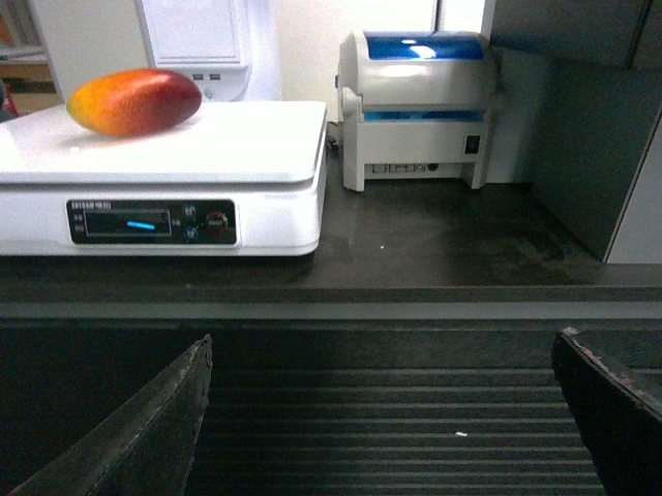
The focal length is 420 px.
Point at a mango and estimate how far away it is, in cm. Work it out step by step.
Position in the image: (136, 101)
Edge pixels: (69, 112), (201, 94)
Size in the image = √((201 − 69)² + (112 − 94)²) = 133 px
Physical size ≈ 11.9 cm
Distance = focal length × physical size / size in the image = 420 × 11.9 / 133 = 37.6 cm
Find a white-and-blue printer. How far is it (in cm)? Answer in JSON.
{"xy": [416, 109], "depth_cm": 45.9}
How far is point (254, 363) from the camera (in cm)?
36.5
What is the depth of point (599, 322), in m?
0.35
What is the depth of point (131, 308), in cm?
34.1
